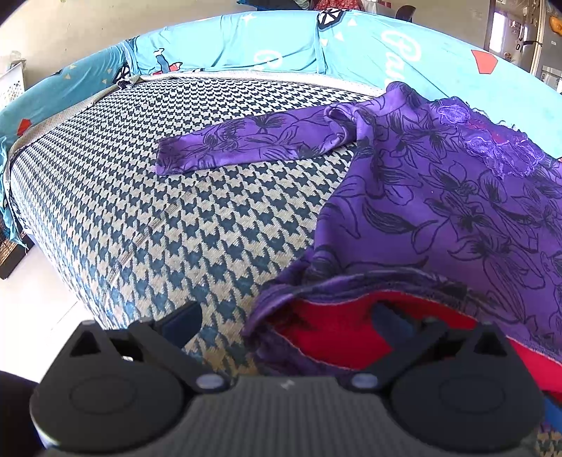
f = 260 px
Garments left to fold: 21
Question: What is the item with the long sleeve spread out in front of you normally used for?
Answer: It is normally worn as clothing.

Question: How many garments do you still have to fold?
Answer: 21 garments

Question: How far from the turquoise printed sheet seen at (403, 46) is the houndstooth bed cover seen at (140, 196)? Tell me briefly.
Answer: Just about 0.520 m.

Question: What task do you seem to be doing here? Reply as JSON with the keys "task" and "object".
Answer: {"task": "handling or folding clothing", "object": "purple patterned garment"}

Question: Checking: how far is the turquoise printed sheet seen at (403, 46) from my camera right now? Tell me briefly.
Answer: It's roughly 0.363 m from the lens.

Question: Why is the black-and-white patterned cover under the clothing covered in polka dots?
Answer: It isn't polka-dotted; it has a houndstooth-like check pattern.

